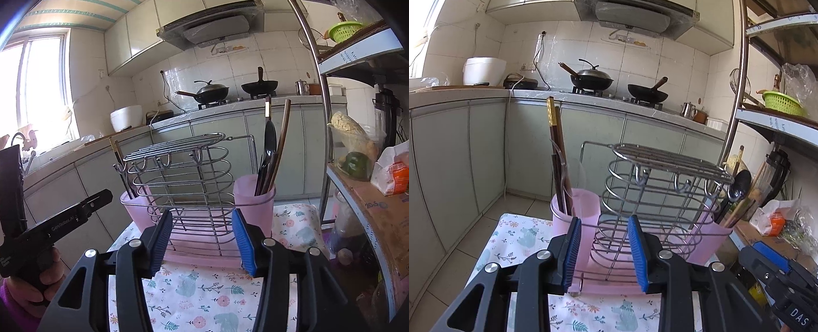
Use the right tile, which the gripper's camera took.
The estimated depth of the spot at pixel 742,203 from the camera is 0.225 metres.
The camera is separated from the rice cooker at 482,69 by 0.796 metres.
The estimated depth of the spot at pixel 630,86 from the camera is 1.198 metres.
